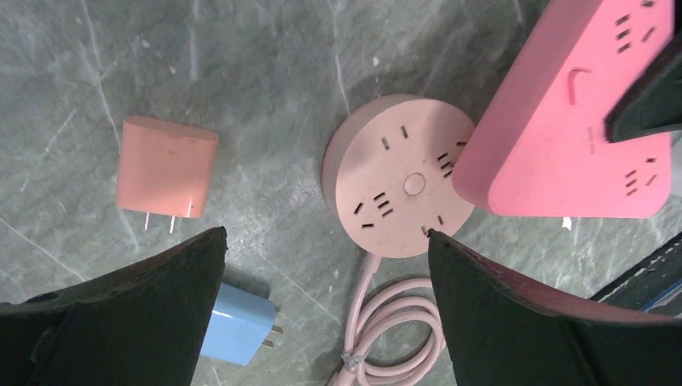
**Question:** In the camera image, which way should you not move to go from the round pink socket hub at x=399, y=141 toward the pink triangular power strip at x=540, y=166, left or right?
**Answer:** left

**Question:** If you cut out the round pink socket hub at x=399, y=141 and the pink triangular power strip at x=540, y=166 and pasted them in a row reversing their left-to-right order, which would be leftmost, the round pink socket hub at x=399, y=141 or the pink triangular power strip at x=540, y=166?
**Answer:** the pink triangular power strip

